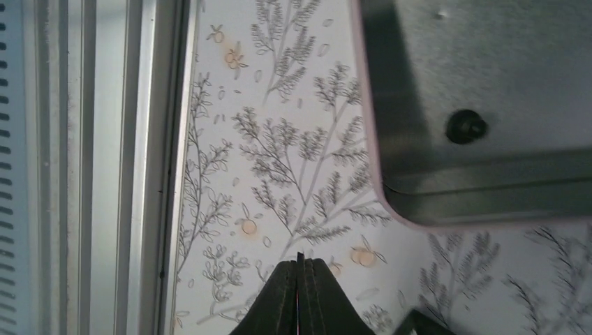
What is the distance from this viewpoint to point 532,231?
5.73 inches

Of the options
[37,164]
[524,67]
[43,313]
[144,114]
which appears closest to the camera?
[524,67]

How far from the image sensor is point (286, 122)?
163 mm

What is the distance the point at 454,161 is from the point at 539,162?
0.037 meters

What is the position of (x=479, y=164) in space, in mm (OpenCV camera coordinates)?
(89, -3, 145)

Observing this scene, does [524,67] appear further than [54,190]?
No

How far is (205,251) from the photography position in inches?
7.37

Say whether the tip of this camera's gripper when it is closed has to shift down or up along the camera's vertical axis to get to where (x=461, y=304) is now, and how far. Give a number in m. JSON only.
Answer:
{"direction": "down", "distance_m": 0.038}

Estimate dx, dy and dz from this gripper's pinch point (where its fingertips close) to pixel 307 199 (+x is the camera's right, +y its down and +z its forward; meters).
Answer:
(0.004, -0.018, 0.072)

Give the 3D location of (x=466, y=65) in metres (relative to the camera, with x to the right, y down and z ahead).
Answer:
(0.080, -0.049, 0.140)

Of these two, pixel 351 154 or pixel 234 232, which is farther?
pixel 234 232

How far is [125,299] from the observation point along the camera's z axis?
0.203m

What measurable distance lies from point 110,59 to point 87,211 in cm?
9.9

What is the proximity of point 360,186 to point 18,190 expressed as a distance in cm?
22.8

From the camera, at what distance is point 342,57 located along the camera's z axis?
0.151 metres

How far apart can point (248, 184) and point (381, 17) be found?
0.363 feet

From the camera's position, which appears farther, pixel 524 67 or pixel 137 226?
pixel 137 226

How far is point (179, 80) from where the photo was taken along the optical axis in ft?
0.567

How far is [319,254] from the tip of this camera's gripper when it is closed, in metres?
0.078

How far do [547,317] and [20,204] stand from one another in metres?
0.326

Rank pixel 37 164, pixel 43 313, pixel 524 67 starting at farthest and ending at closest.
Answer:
pixel 43 313 → pixel 37 164 → pixel 524 67

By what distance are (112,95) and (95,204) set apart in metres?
0.072

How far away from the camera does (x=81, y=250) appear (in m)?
0.202

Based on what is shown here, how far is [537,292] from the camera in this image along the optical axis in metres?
0.150

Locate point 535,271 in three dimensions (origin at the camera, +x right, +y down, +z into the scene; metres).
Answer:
(0.119, 0.051, 0.148)

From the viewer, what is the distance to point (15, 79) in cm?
18.8

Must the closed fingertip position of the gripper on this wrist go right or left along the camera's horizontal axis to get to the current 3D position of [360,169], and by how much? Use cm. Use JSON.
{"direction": "right", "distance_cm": 3.1}
